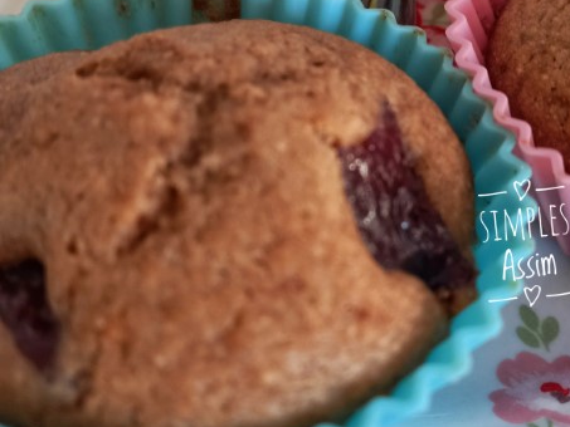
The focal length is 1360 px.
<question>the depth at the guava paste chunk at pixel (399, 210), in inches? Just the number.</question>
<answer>7.0</answer>
